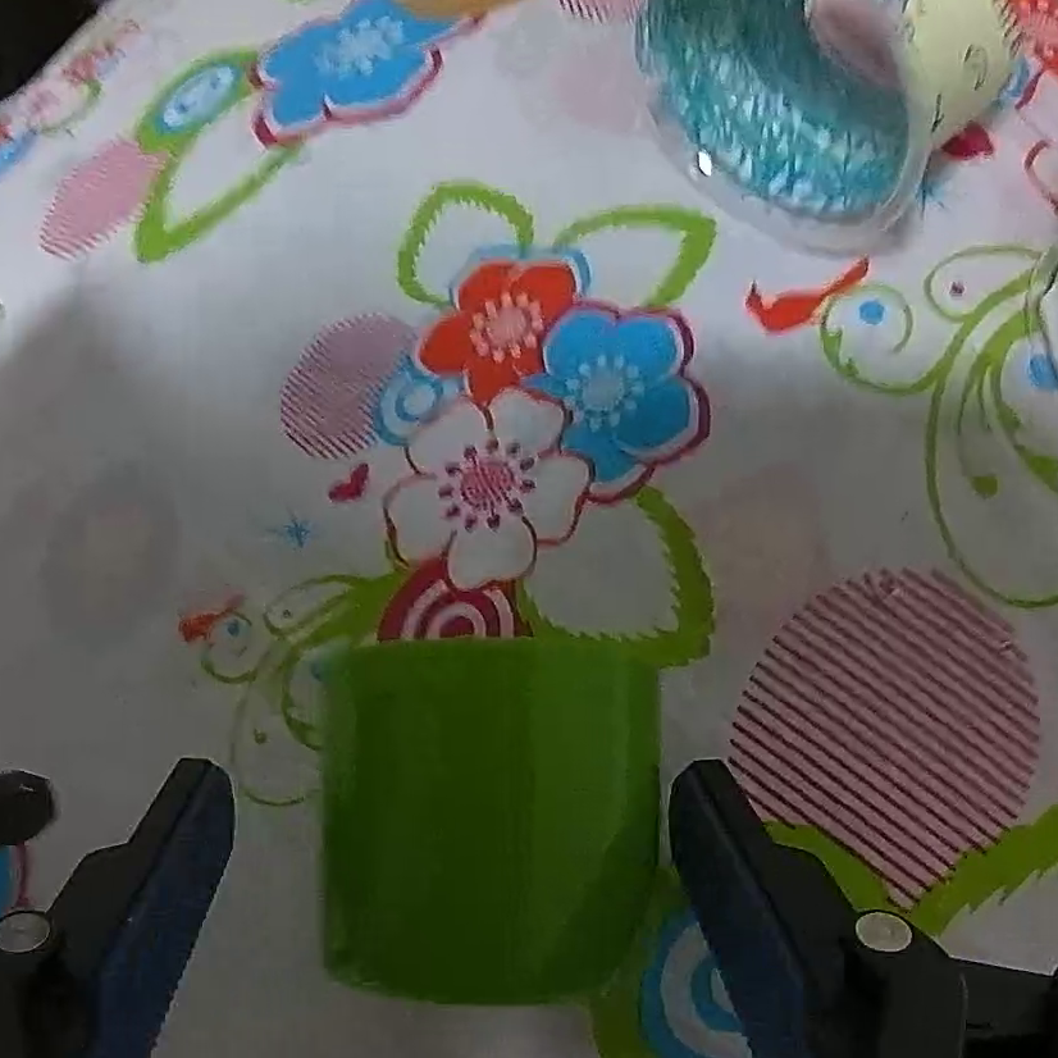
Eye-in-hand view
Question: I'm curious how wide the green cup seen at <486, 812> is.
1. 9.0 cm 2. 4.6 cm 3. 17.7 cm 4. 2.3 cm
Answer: 2

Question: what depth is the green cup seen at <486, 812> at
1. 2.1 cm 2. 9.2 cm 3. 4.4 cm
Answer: 2

